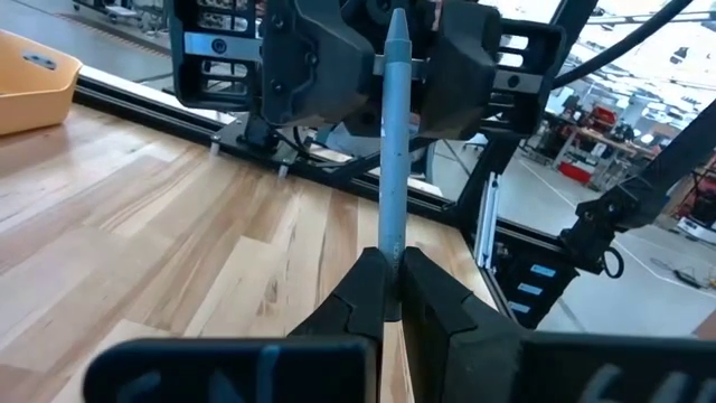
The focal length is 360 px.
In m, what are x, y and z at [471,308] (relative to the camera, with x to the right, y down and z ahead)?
(0.021, 0.020, 0.068)

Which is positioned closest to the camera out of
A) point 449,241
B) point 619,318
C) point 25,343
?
point 25,343

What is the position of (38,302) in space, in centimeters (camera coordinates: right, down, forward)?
(-22.0, 6.7, 24.6)

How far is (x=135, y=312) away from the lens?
0.26 m

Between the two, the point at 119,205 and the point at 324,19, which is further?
the point at 119,205

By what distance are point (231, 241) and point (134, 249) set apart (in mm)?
87

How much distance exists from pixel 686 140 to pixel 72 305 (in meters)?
0.78

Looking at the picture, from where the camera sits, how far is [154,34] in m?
4.50

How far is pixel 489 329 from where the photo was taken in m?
0.06

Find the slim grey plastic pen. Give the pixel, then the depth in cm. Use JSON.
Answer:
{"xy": [393, 146], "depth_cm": 10.9}

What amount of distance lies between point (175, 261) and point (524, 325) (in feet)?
1.98

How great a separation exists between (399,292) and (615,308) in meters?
3.19

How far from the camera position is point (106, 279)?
0.28 m

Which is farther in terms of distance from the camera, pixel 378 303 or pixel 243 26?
pixel 243 26

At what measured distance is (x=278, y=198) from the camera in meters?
0.49

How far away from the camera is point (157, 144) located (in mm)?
506

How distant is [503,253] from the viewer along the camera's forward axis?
62.2cm

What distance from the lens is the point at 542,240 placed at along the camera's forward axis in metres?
0.65
